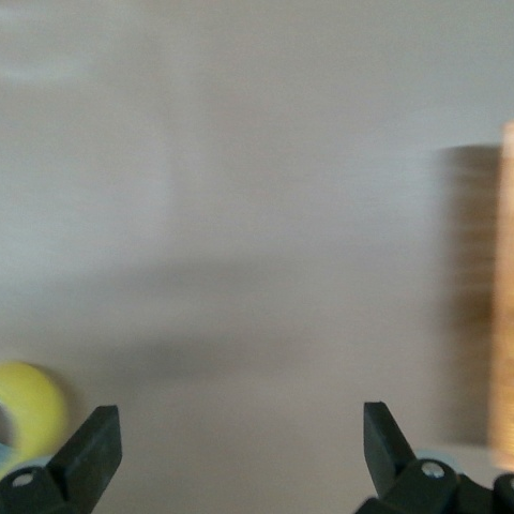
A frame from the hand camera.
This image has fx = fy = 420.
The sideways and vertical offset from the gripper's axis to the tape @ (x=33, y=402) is 210 mm left and 100 mm down.
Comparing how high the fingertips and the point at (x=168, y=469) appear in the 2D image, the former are higher.
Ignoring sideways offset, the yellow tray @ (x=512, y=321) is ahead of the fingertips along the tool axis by 156 mm.
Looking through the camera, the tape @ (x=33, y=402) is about 386 mm away.
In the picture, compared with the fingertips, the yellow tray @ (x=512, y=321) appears higher.
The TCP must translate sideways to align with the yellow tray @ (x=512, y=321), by 201 mm right.
